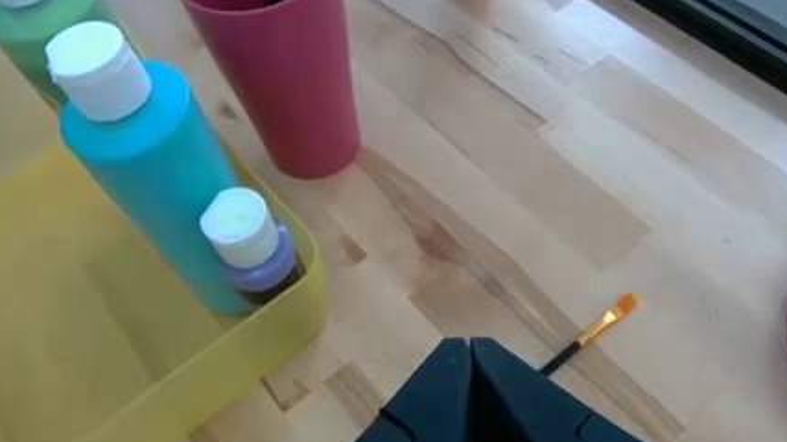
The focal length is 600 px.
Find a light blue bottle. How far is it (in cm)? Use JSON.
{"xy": [137, 131], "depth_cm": 21.0}
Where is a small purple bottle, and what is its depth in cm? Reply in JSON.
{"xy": [251, 242], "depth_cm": 23.2}
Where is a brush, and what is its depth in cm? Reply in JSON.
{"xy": [629, 301], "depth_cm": 31.5}
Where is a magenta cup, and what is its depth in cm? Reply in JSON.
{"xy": [275, 43], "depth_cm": 26.9}
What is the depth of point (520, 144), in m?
0.372
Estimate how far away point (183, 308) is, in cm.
33.4
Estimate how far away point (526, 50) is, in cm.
41.1
